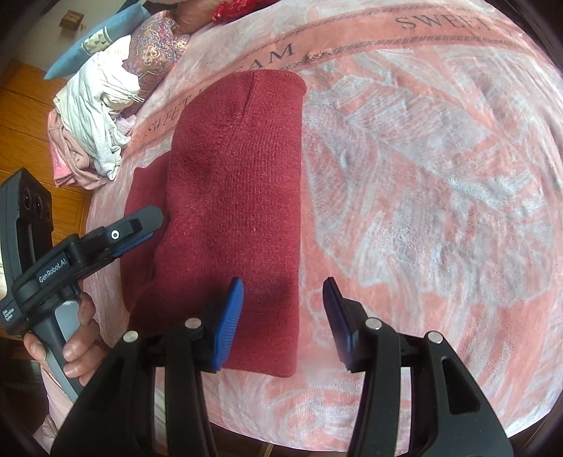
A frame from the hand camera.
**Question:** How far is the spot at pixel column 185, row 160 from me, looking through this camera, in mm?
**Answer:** 179 mm.

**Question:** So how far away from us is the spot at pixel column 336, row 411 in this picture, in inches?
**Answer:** 5.5 in.

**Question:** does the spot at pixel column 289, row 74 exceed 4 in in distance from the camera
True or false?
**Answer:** True.

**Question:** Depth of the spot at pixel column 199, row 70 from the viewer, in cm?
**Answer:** 38.5 cm.

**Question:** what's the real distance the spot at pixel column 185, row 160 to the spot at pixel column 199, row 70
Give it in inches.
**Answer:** 15.7 in.

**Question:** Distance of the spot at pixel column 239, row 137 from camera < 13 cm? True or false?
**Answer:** False.

